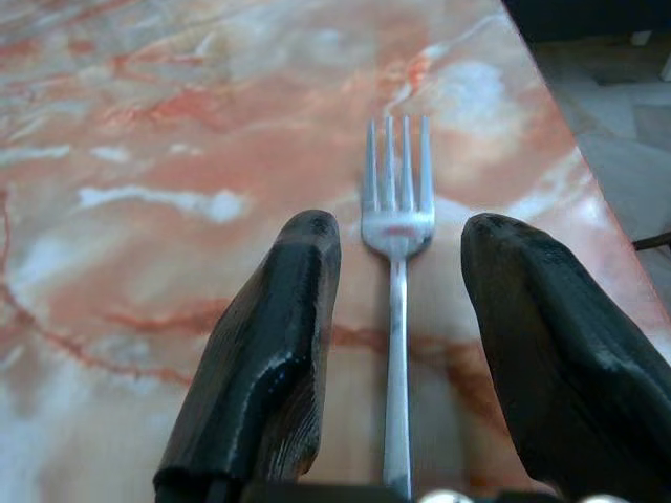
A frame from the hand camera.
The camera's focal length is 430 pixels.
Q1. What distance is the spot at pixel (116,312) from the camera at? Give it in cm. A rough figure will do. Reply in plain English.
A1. The z-distance from the camera to the spot at pixel (116,312) is 13 cm.

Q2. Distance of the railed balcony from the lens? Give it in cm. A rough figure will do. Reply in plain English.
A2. This photo doesn't show any railed balcony.

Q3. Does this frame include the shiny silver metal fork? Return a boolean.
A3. True

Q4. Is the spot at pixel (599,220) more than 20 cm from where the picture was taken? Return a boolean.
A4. False

